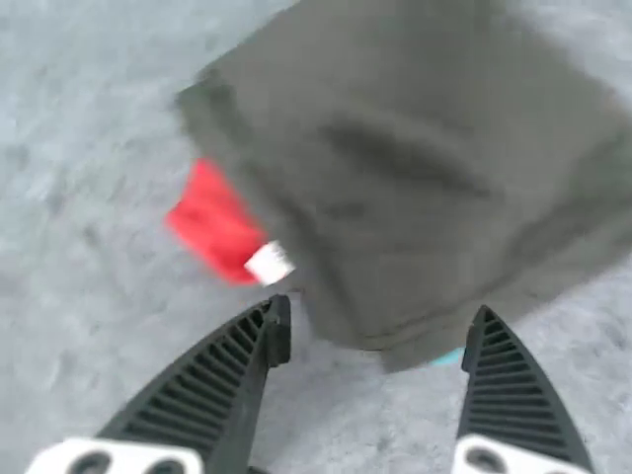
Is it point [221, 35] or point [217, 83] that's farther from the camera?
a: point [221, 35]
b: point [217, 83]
a
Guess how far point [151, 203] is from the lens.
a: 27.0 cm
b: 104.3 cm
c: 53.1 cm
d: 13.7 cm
a
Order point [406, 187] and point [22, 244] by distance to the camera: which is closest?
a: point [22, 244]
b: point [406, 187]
b
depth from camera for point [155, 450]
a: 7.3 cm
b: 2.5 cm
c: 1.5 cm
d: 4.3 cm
a
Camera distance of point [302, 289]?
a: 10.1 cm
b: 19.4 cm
b
